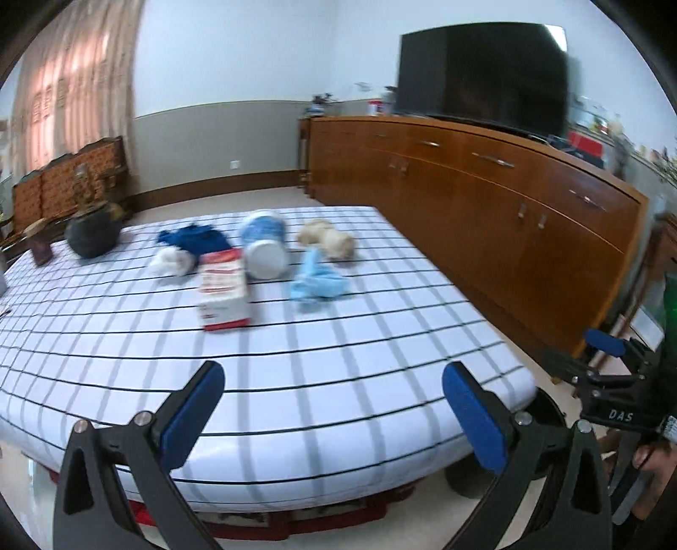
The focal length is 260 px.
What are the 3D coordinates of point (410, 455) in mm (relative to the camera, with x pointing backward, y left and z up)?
(-158, -60, -124)

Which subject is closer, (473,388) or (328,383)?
(473,388)

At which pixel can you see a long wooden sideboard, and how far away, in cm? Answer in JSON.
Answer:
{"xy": [508, 212], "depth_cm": 78.3}

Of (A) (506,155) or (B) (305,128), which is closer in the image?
(A) (506,155)

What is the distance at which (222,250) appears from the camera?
1.063 ft

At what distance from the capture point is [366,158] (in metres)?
1.475

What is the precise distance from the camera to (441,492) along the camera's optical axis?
43.4 centimetres

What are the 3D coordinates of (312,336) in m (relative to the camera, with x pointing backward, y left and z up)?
(-0.243, 0.017, -0.044)

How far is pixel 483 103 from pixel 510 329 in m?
1.119

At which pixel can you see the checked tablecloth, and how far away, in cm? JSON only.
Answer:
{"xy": [296, 368], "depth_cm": 20.9}

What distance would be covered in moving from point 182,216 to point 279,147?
124.9 cm

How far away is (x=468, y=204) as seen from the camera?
947mm

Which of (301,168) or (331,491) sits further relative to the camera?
(301,168)

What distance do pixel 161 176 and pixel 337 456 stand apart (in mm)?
2756

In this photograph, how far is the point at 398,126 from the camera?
1.152 metres

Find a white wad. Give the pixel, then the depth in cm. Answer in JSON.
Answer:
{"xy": [172, 261], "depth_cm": 29.2}

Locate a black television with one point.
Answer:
[482, 72]

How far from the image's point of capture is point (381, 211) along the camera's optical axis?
1.486 metres

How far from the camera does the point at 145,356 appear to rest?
0.650 feet

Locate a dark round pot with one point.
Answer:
[93, 235]

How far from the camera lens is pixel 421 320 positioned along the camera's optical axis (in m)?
0.265

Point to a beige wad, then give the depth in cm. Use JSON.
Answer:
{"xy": [328, 239], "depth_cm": 35.2}

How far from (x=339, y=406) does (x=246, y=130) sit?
8.828 ft
